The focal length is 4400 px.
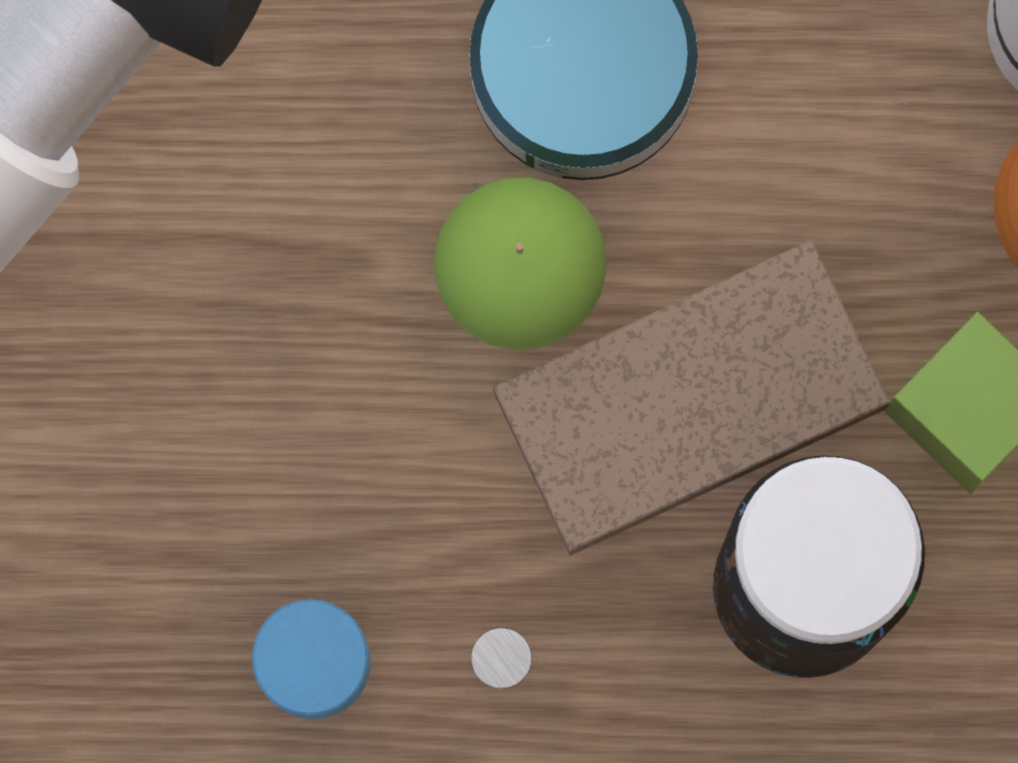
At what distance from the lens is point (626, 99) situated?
163.1 cm

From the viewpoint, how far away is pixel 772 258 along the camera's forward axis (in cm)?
163.7

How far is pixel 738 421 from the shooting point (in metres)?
1.629

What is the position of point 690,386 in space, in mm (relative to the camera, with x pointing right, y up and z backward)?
(67, -2, -1630)

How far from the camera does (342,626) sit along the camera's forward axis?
1.612 m

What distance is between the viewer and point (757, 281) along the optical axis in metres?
1.636

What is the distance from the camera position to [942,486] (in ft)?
5.399

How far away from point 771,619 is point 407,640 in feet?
0.653

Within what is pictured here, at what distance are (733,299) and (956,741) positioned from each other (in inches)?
7.25

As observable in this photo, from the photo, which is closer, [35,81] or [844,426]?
[35,81]

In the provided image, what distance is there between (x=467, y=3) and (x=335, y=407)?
0.534 feet

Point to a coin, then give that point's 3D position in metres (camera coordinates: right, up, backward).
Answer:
(501, 658), at (-0.003, -0.103, -1.637)

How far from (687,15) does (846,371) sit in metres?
0.145

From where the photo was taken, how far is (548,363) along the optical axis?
1632 millimetres

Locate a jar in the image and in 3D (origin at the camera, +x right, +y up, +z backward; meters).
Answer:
(817, 565), at (0.104, -0.062, -1.488)

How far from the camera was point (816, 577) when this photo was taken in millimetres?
1488

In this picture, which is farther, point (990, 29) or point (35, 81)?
point (990, 29)

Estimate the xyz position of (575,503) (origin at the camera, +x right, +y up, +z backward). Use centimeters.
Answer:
(2.4, -4.5, -162.5)

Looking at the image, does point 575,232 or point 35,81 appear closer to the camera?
point 35,81
